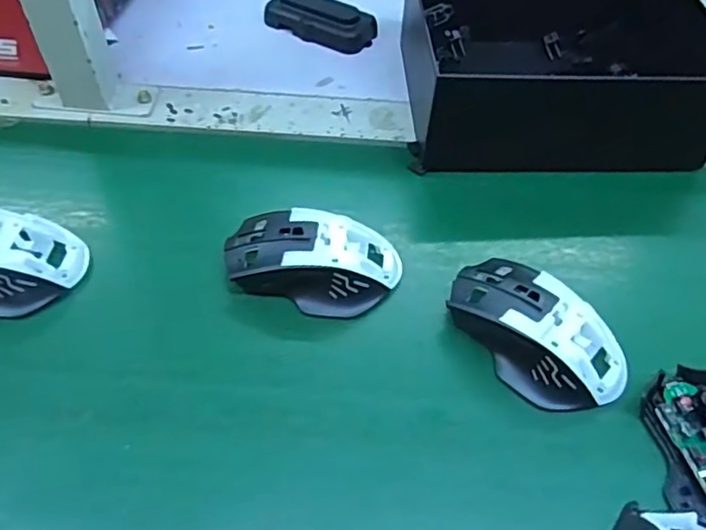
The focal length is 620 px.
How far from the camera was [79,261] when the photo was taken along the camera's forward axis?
41.1cm

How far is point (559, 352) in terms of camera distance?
0.358 m

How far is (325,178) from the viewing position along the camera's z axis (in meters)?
0.477

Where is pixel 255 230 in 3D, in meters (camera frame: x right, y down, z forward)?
(-0.067, -0.023, 0.420)

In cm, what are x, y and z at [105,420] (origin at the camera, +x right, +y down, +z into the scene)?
(-14.1, 8.8, 35.2)

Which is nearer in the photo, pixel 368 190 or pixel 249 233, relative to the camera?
pixel 249 233

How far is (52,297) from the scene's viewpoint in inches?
15.60

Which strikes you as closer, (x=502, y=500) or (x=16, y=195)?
(x=502, y=500)

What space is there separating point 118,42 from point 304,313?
0.345 m

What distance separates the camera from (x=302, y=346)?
1.257ft

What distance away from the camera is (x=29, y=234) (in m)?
0.402

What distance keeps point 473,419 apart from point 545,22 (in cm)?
41.4

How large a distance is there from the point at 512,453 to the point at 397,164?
24.1cm

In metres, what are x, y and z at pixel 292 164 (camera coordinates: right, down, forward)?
(-0.047, -0.078, 0.482)

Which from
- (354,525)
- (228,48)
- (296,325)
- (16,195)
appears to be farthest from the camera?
(228,48)

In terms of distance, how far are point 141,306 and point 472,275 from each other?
215mm

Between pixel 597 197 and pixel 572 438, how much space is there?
8.64 inches

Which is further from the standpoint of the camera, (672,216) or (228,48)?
(228,48)

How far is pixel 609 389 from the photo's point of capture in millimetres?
370

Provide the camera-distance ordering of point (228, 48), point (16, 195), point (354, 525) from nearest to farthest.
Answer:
point (354, 525), point (16, 195), point (228, 48)

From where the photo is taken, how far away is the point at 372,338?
0.389 m

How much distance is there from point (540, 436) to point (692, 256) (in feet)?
0.661

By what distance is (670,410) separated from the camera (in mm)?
356
